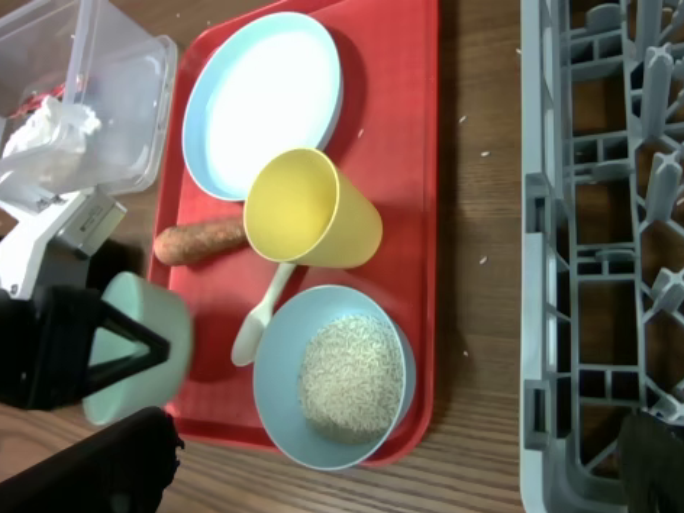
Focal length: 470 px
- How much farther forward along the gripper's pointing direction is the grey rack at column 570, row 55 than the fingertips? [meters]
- Approximately 0.270 meters
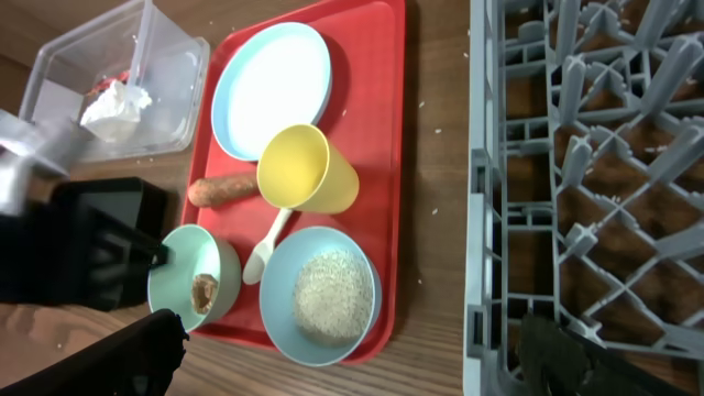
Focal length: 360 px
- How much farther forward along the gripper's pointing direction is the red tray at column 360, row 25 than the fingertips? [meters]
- Approximately 0.394 meters
